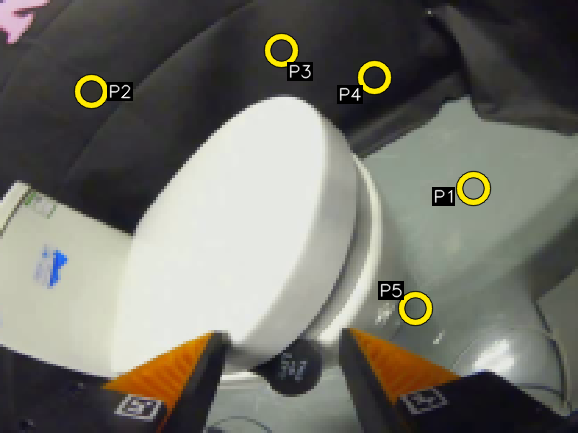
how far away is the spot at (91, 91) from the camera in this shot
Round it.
47 cm

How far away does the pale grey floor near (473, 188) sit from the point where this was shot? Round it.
55 cm

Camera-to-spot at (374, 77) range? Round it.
65 cm

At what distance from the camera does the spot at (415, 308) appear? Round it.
49 cm

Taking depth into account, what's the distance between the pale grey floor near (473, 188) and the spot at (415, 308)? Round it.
35 cm

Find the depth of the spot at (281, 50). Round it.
55 cm

